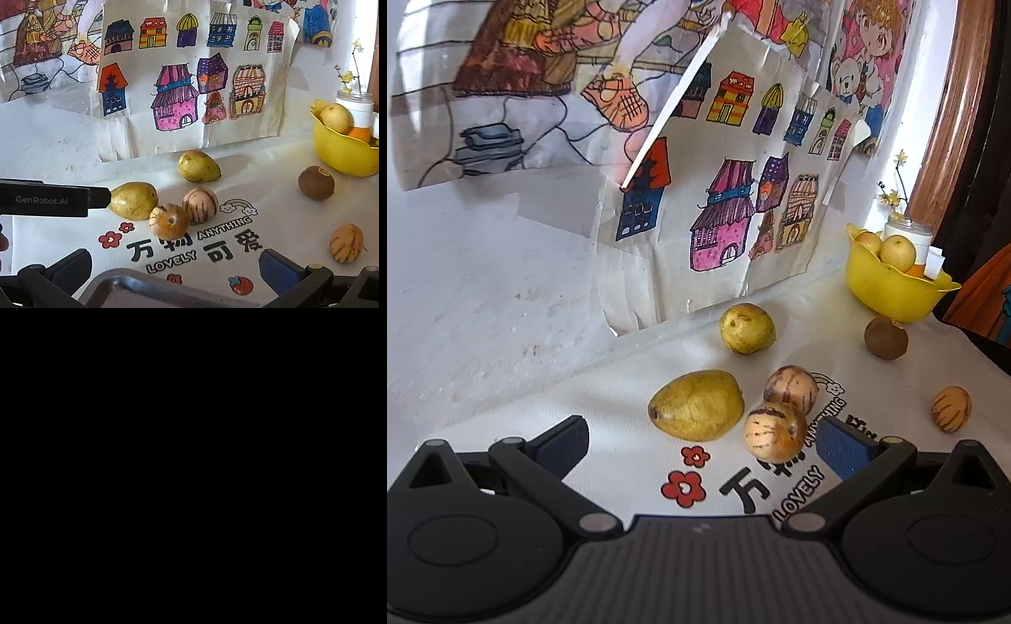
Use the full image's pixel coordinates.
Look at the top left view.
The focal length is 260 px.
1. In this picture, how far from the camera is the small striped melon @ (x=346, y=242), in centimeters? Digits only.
27.5
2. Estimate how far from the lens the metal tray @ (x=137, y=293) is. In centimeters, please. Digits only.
25.5
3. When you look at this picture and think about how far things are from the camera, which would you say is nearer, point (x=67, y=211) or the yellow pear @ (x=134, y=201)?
point (x=67, y=211)
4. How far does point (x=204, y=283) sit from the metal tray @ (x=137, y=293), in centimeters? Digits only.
7.7
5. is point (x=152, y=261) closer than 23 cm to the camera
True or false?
False.
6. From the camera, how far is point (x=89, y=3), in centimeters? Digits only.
29.8
